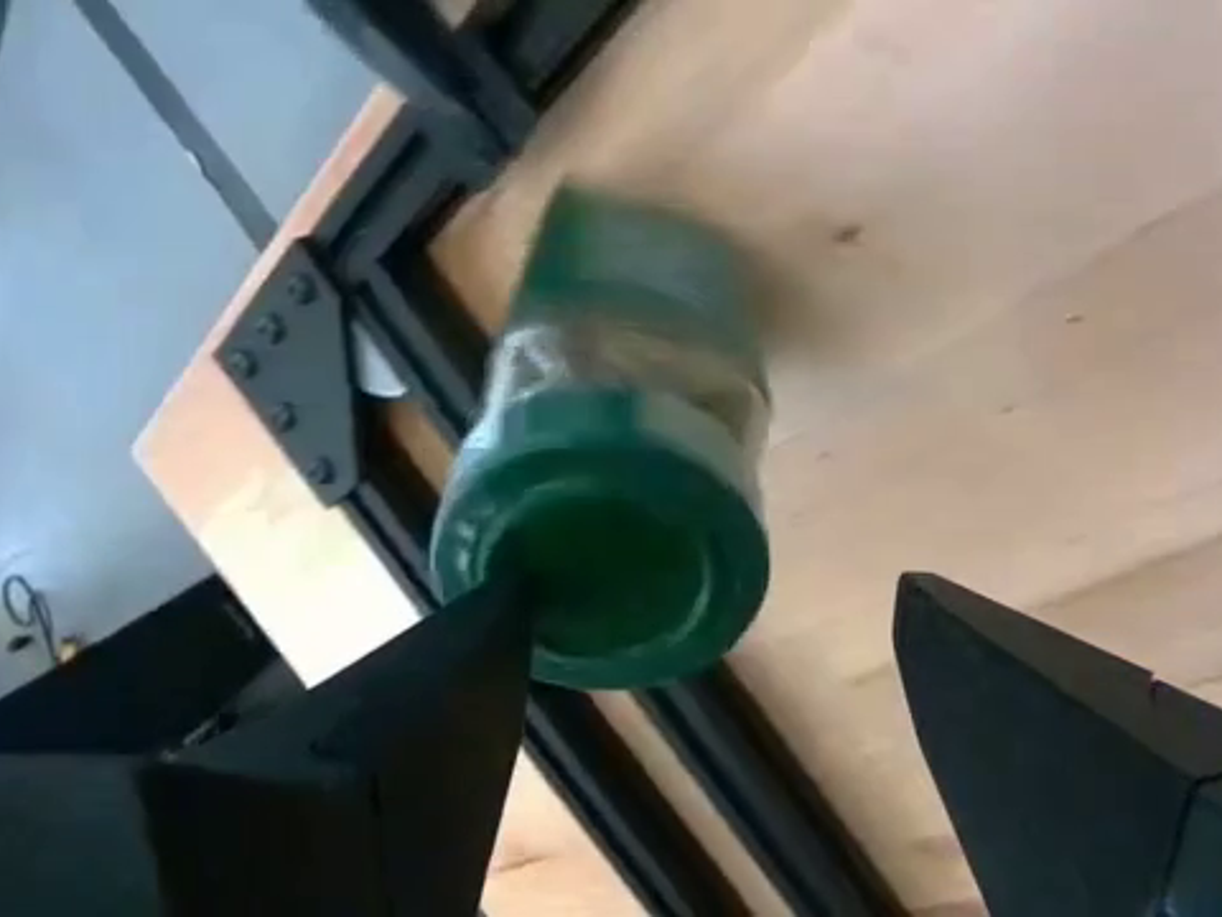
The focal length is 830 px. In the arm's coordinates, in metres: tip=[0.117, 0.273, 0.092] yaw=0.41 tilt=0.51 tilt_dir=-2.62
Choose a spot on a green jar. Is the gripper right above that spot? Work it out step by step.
Green jar: pixel (602, 485)
Spot straight below the gripper: (689, 610)
Error right in the picture ≈ -0.009 m
Error up in the picture ≈ 0.018 m
Picture right, in the arm's axes = (cos(yaw), sin(yaw)) = (cos(0.41), sin(0.41)) = (0.917, 0.399)
Picture up, in the arm's axes = (-sin(yaw), cos(yaw)) = (-0.399, 0.917)
Move = error right · picture right + error up · picture up = -0.009 · (0.917, 0.399) + 0.018 · (-0.399, 0.917) = (-0.015, 0.013) m
Target = tip + move = (0.117, 0.273) + (-0.015, 0.013) = (0.102, 0.286) m
Length of the move = √((-0.015)² + 0.013²) = 0.01985 m
Lined up (within 0.02 m)? 0.01985 < 0.02, so yes
